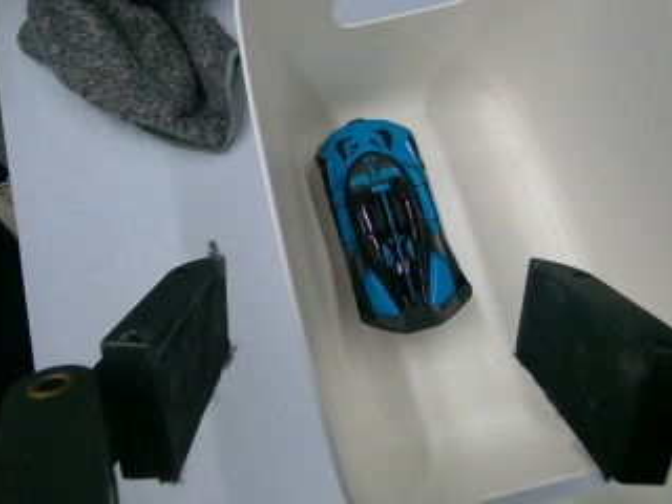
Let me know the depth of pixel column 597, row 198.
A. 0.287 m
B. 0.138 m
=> A.
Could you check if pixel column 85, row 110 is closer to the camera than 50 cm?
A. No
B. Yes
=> B.
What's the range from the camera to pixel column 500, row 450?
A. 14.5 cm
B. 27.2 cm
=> B.
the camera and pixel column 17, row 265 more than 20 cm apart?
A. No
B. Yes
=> B.
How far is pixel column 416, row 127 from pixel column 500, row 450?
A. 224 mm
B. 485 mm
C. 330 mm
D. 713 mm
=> A.
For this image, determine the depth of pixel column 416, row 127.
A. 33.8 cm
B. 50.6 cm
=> A.
